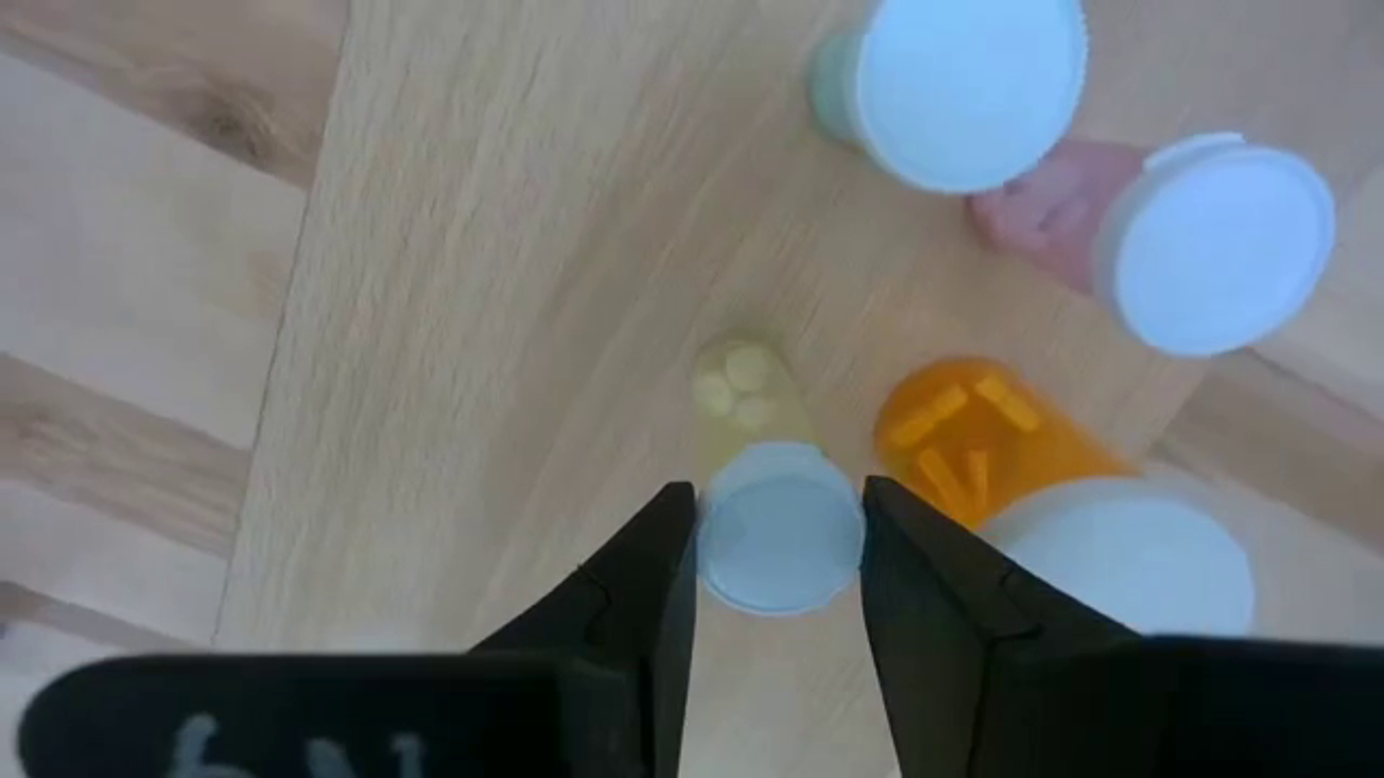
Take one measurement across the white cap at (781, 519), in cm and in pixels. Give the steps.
Real size ≈ 2.5 cm
Endpoints: (781, 444), (781, 614)
Size in the image = 614 - 444 = 170 px
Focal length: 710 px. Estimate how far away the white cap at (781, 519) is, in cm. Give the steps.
Distance = focal length · real size / size in the image = 710 · 2.5 / 170 = 10.4 cm
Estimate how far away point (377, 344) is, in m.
0.157
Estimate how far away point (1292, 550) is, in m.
0.236
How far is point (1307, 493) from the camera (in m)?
0.228
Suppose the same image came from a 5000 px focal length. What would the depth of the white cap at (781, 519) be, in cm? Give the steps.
Distance = focal length · real size / size in the image = 5000 · 2.5 / 170 = 73.5 cm
